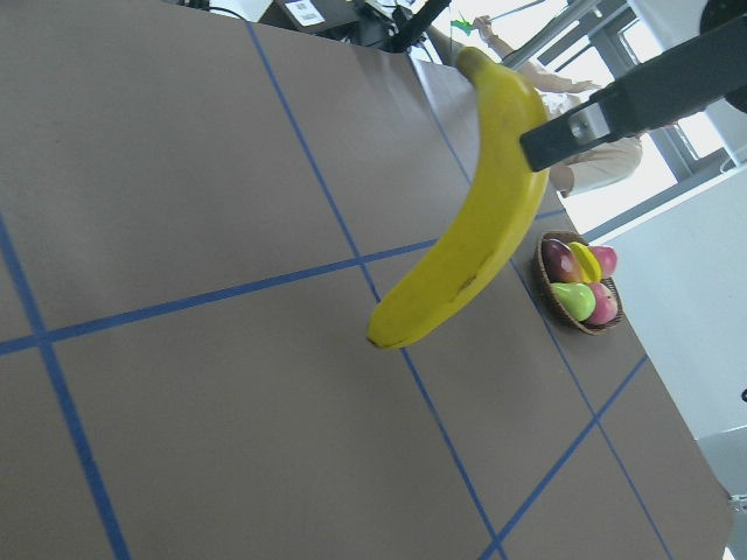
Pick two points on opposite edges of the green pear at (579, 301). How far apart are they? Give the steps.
True size ~ 7.1 cm
Edges: (567, 283), (589, 315)
Apparent size = sqrt((589 - 567)**2 + (315 - 283)**2) = 39 px
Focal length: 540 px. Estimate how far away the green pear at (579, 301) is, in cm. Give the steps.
Distance = focal length * true size / apparent size = 540 * 7.1 / 39 = 98.3 cm
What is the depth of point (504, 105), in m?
0.300
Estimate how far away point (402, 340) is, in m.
0.352
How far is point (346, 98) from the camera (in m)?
0.881
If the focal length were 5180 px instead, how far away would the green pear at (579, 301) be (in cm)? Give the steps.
Distance = focal length * true size / apparent size = 5180 * 7.1 / 39 = 943.0 cm
